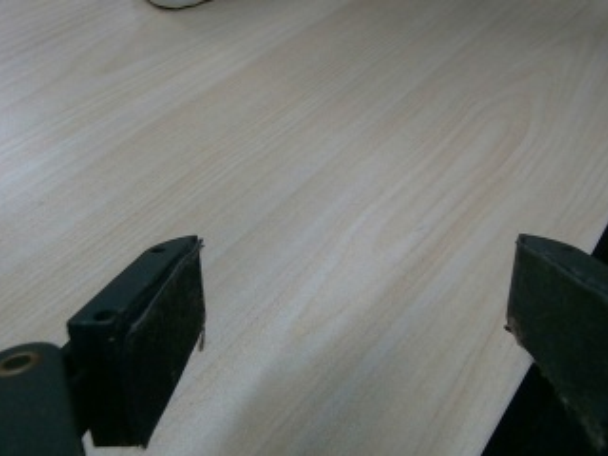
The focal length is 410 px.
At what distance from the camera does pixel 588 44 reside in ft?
0.79

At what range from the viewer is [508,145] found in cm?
19.3

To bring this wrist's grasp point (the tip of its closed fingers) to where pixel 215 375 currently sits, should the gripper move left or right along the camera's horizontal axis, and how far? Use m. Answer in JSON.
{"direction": "left", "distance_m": 0.044}

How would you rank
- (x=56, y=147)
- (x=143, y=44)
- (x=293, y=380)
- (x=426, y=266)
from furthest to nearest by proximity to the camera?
(x=143, y=44)
(x=56, y=147)
(x=426, y=266)
(x=293, y=380)

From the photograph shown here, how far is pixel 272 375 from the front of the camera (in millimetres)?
135

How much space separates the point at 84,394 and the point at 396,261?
0.12m

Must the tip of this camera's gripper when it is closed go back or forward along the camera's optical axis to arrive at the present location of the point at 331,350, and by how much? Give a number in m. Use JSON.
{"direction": "forward", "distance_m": 0.027}

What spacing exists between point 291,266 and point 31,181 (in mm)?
121

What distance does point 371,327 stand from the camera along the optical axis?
14.4 centimetres

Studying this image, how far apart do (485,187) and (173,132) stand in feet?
0.48

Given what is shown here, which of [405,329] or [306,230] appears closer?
[405,329]

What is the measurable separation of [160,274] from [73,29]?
0.783 feet

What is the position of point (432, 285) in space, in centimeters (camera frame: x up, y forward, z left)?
(-2.2, 15.3, -4.8)

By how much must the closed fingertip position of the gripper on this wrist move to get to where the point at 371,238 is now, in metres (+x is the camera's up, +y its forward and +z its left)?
(0.003, 0.052, -0.012)

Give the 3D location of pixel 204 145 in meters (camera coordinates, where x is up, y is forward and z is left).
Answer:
(0.039, 0.195, 0.046)

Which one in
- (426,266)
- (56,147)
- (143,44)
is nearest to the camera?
(426,266)

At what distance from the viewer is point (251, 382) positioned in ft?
0.44

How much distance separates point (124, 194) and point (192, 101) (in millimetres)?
63

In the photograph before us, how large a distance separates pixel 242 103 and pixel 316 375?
0.14 m

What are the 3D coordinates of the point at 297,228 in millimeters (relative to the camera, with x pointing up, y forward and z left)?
(0, 168, 2)

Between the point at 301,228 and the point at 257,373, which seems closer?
the point at 257,373

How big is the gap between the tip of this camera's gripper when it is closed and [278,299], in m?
0.05

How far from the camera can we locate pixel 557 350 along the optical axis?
7.8cm

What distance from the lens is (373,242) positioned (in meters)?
0.16

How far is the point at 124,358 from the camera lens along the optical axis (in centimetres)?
6.6

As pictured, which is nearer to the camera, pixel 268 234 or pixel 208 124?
pixel 268 234

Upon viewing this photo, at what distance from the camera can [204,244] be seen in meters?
0.17
